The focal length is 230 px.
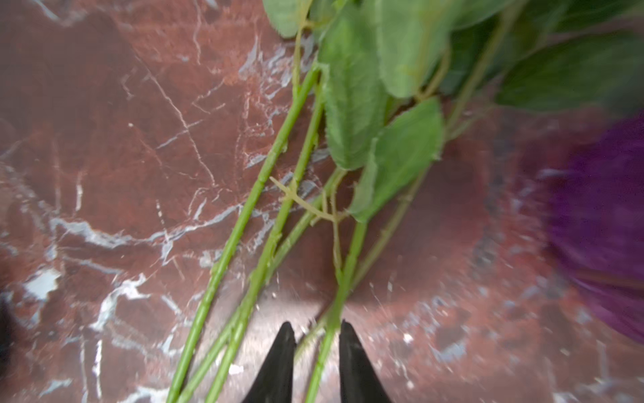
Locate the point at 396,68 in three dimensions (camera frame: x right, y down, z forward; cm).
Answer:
(2.9, -4.4, 7.9)

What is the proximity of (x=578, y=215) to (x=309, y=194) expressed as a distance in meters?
0.124

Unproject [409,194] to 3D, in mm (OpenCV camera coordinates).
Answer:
(51, -4, 121)

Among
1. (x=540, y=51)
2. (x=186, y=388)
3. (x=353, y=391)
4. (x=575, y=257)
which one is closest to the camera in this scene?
(x=353, y=391)

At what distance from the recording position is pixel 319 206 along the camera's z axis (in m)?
0.122

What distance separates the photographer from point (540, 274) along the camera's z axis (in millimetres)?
120

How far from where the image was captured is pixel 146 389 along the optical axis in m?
0.131

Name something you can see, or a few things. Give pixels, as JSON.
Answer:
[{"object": "dark glass vase", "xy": [599, 216]}]

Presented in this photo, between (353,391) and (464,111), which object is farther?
(464,111)

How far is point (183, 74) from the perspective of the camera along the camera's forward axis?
0.122m

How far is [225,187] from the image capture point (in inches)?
4.88

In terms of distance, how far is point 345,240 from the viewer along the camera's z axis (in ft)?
0.402

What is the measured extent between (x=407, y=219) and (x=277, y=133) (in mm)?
81

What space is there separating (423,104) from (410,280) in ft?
0.274

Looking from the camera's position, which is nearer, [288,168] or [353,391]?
[353,391]

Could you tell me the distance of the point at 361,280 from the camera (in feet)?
0.406

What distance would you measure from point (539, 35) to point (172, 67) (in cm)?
16.4

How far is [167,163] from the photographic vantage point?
0.408ft
